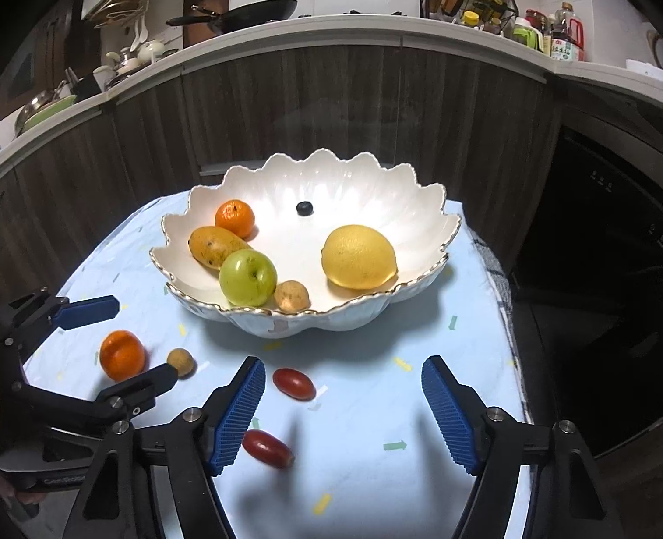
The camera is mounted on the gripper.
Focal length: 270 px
Of point column 213, row 222 and point column 185, row 339, the one farther from the camera is point column 213, row 222.
In camera coordinates, point column 506, row 255 has a depth of seventy centimetres.
Of the two, point column 510, row 222 and point column 164, row 317, the one nearest the camera is point column 164, row 317.
Point column 257, row 120 sits sixty-one centimetres from the camera.
